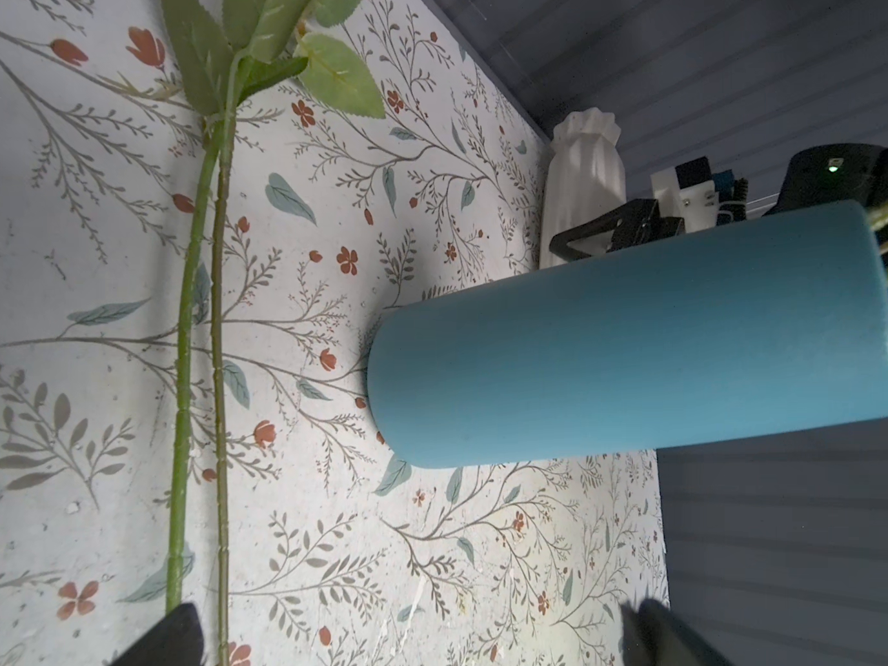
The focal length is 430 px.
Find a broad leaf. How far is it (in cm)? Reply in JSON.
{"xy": [339, 82], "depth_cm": 23.1}
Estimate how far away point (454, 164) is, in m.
0.358
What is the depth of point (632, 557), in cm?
54.4
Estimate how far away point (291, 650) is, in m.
0.208
